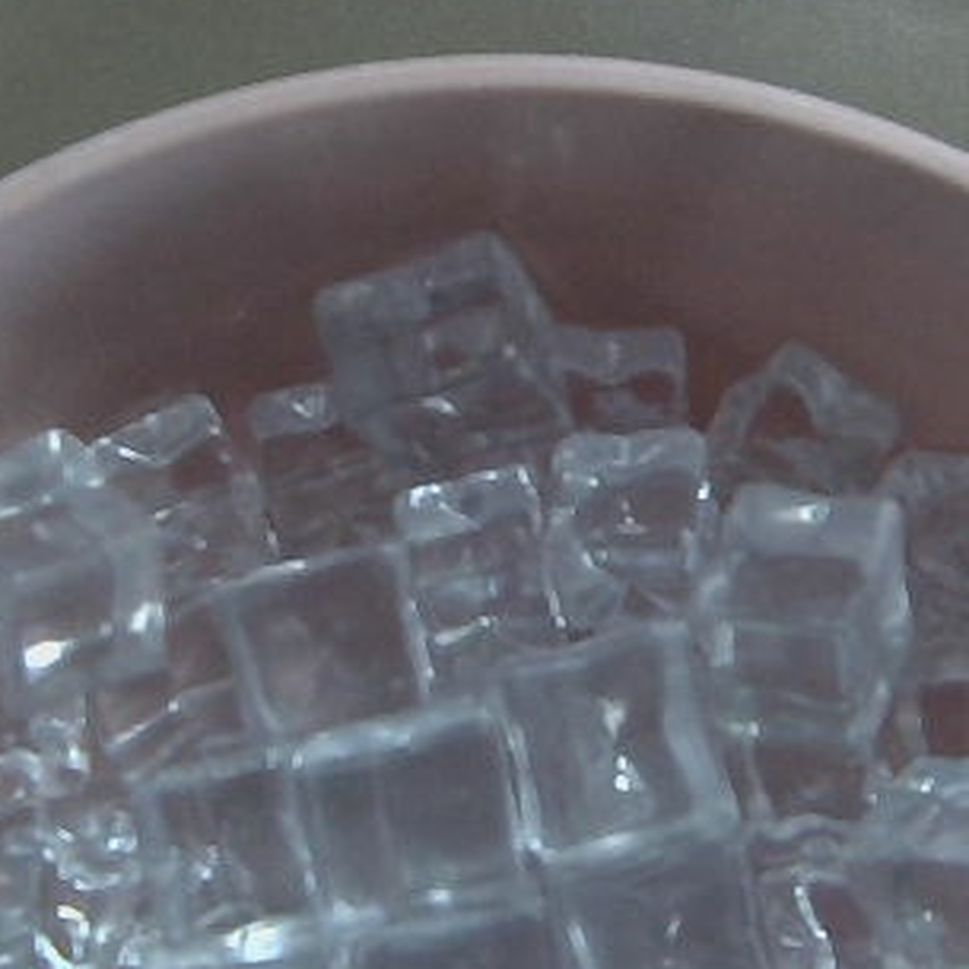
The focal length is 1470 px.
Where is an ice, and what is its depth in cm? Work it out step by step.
Position in the image: (792, 427)
Endpoints: (713, 416), (897, 421)
Span in pixels = sqrt((897 - 713)^2 + (421 - 416)^2) = 184 px
Real span ≈ 2.3 cm
Depth = focal length * real span / span in pixels = 1470 * 2.3 / 184 = 18.4 cm
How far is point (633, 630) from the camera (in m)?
0.172
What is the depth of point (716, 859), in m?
0.166
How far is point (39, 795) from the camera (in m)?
0.179
